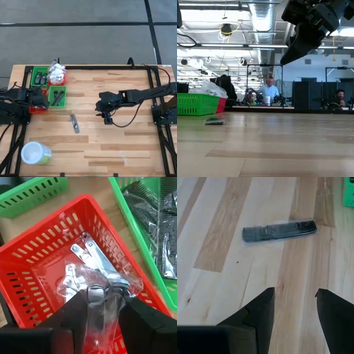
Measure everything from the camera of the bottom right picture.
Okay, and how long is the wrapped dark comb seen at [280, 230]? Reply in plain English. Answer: My estimate is 12.8cm.
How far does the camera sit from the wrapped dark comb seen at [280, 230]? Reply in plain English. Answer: Roughly 27.6cm from the viewpoint.
